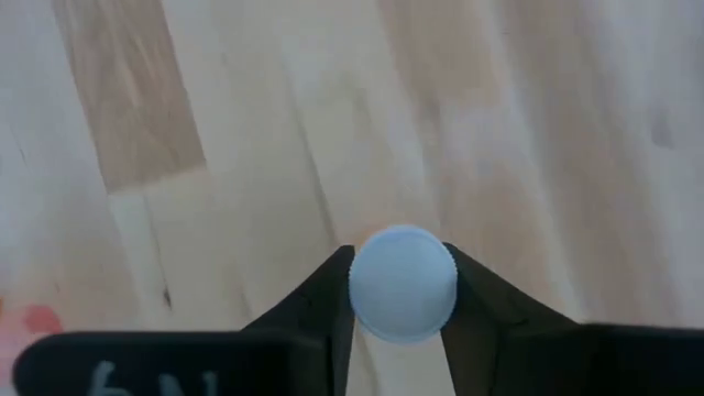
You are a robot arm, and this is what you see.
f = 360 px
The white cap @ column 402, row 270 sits 2.3 cm from the gripper's fingertips.
